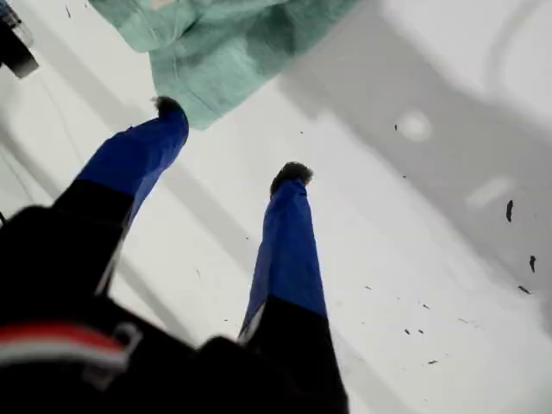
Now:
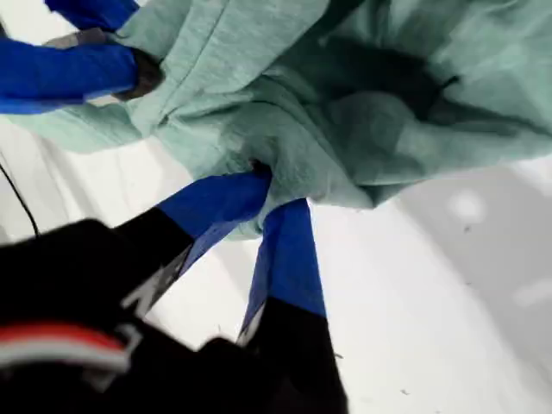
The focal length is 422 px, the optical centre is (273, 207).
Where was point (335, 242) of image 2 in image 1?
[291, 139]
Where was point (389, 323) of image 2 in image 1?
[356, 211]
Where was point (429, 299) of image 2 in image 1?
[390, 176]
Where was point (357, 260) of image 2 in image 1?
[316, 153]
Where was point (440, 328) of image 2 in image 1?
[404, 204]
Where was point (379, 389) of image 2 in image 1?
[356, 281]
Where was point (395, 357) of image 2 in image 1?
[366, 245]
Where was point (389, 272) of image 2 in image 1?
[348, 158]
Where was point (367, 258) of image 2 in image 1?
[325, 147]
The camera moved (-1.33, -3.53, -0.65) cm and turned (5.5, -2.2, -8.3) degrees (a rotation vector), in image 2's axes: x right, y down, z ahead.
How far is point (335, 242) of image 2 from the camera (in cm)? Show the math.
Match in image 1: (291, 139)
Lens distortion: small
Corrected for the turn = (291, 139) rotated by (-5.5, 2.2, 8.3) degrees = (314, 184)
Disparity in y = 184 - 242 = -58 px
Pixels from centre = 184 - 207 = -23 px
Depth = (focal length × move down - pixels from centre × move ahead) / disparity = (422 × (-3.53) - (-23) × (-0.65)) / (-58) = (-1489.66 - 14.95) / (-58) = -1504.61 / (-58) = 25.9 cm
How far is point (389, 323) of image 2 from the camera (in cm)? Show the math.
Match in image 1: (356, 211)
Lens distortion: small
Corrected for the turn = (356, 211) rotated by (-5.5, 2.2, 8.3) degrees = (369, 265)
Disparity in y = 265 - 323 = -58 px
Pixels from centre = 265 - 207 = 58 px
Depth = (focal length × move down - pixels from centre × move ahead) / disparity = (422 × (-3.53) - 58 × (-0.65)) / (-58) = (-1489.66 - (-37.7)) / (-58) = -1451.96 / (-58) = 25.0 cm
